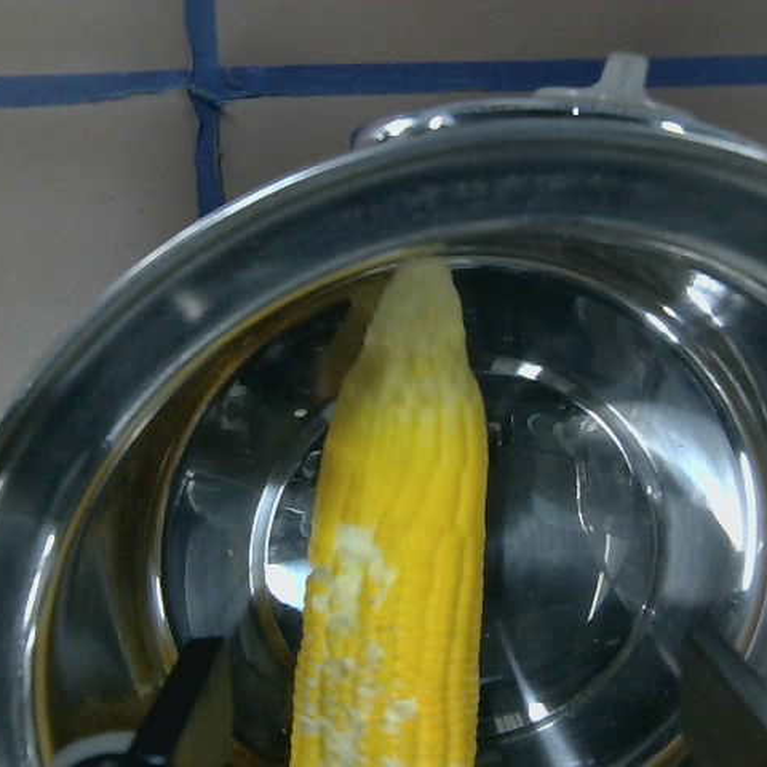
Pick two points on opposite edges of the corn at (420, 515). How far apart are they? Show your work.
Actual span ≈ 4.4 cm
Edges: (316, 510), (483, 519)
Apparent span = √((483 − 316)² + (519 − 510)²) = 167 px
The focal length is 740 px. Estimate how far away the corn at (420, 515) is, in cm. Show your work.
Distance from the camera = focal length × actual span / apparent span = 740 × 4.4 / 167 = 19.5 cm
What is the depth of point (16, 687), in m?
0.151
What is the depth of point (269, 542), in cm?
23.7
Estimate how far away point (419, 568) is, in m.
0.188
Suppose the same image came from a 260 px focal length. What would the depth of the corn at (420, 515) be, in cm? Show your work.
Distance from the camera = focal length × actual span / apparent span = 260 × 4.4 / 167 = 6.9 cm
